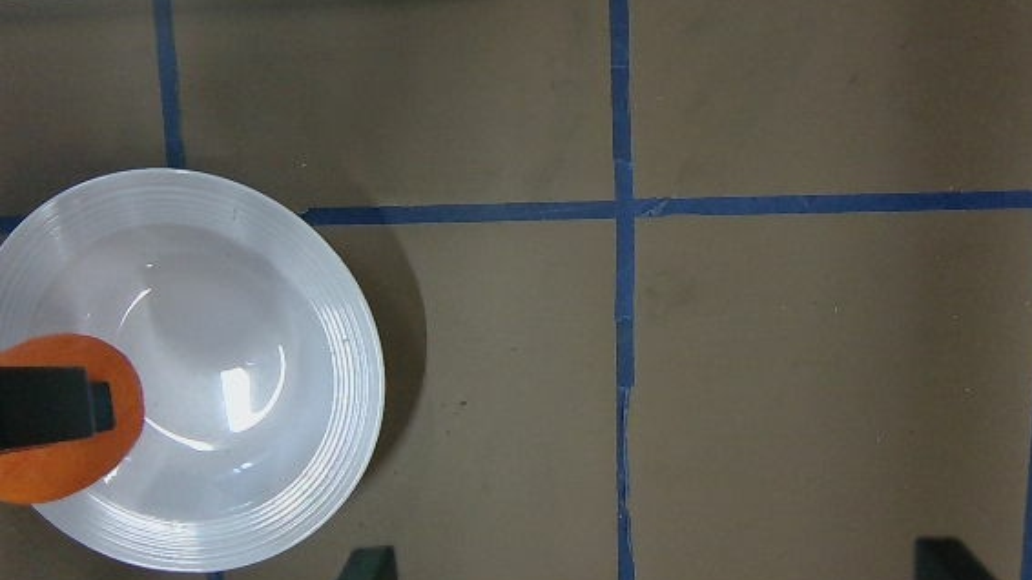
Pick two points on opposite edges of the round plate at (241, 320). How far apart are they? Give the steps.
True span ~ 22.3 cm
Edge pixels: (150, 170), (240, 566)
Apparent span = sqrt((240 - 150)**2 + (566 - 170)**2) = 406 px
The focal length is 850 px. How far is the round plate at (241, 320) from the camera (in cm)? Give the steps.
Depth = focal length * true span / apparent span = 850 * 22.3 / 406 = 46.7 cm
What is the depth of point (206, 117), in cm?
46.4
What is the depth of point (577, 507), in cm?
49.9
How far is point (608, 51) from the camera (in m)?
0.46
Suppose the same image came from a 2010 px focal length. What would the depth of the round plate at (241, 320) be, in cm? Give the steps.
Depth = focal length * true span / apparent span = 2010 * 22.3 / 406 = 110.4 cm
